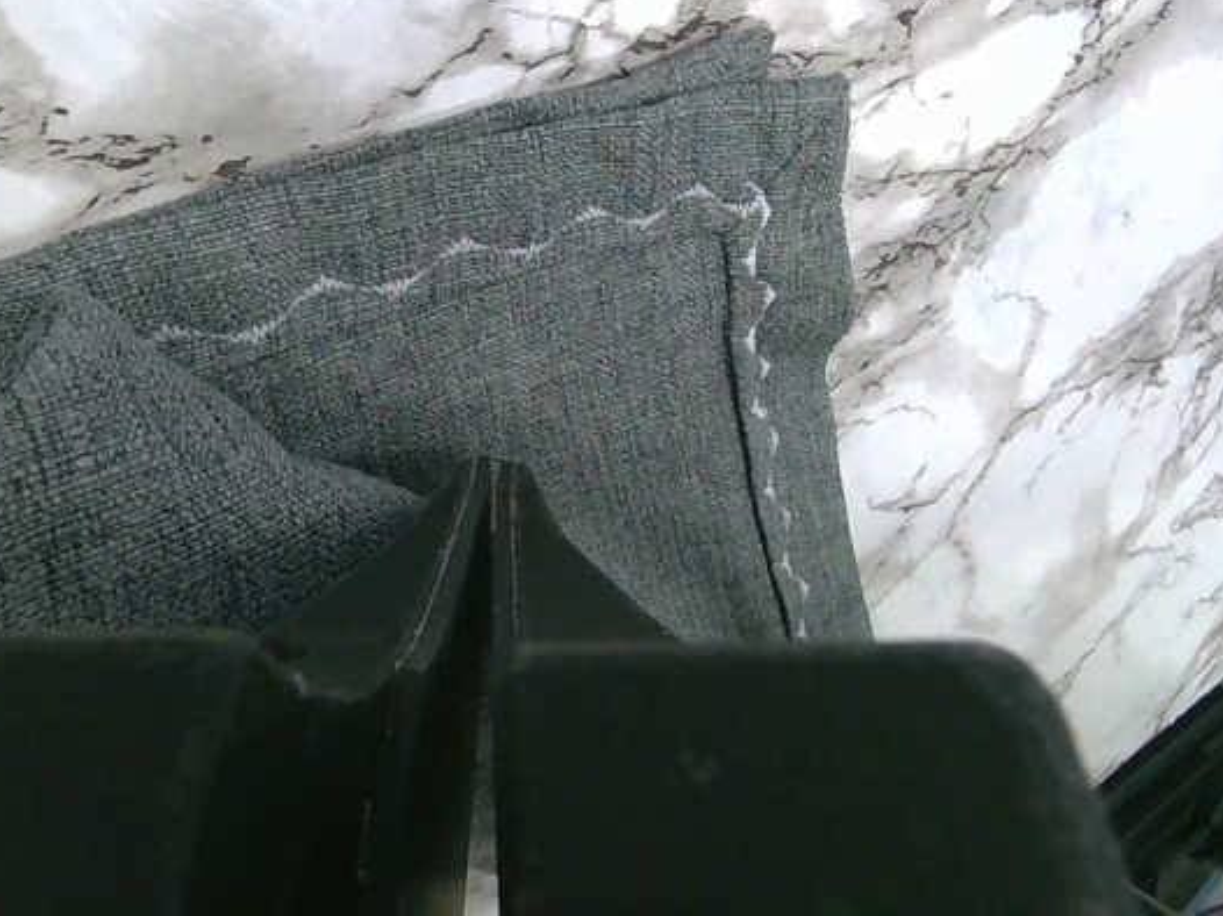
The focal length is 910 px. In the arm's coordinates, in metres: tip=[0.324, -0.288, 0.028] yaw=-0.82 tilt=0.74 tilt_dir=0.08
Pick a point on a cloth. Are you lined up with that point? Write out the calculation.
Cloth: pixel (166, 417)
Spot straight below the gripper: (468, 464)
Error right in the image ≈ -0.047 m
Error up in the image ≈ 0.022 m
Image right, in the arm's axes = (cos(yaw), sin(yaw)) = (cos(-0.82), sin(-0.82)) = (0.682, -0.731)
Image up, in the arm's axes = (-sin(yaw), cos(yaw)) = (0.731, 0.682)
Move = error right · image right + error up · image up = -0.047 · (0.682, -0.731) + 0.022 · (0.731, 0.682) = (-0.016, 0.049) m
New position = tip + move = (0.324, -0.288) + (-0.016, 0.049) = (0.308, -0.239) m
Distance to move = √((-0.016)² + 0.049²) = 0.052 m
Lined up (within 0.02 m)? 0.052 ≥ 0.02, so no
